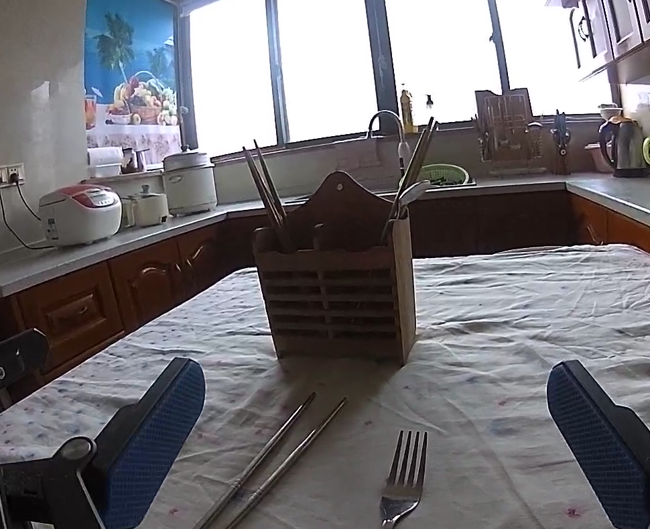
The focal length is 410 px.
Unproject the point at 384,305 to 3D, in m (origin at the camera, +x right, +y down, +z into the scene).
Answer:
(0.055, 0.038, 0.380)

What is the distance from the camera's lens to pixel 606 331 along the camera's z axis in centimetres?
34.6

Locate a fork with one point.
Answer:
(388, 512)

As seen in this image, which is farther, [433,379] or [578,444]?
[433,379]

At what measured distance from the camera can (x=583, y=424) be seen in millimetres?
80

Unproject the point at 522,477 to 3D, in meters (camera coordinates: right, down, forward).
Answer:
(0.116, 0.133, 0.208)

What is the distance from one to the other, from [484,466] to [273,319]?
267mm

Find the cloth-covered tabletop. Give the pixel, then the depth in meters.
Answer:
(566, 304), 0.435 meters

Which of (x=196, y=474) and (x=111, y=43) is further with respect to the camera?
(x=111, y=43)

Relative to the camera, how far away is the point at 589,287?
0.467 m

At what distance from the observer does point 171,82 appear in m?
2.433

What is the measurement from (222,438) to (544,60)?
2.339 m

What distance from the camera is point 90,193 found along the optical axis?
1310 mm

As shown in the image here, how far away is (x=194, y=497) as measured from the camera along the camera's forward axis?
0.237 m

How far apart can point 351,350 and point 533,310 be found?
224mm

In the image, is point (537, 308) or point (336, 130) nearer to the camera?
point (537, 308)

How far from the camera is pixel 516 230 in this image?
141.8cm

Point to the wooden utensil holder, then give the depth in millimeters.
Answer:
[338, 277], 390 millimeters

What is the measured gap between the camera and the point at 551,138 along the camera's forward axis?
1609 mm

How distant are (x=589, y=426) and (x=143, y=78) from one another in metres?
2.660
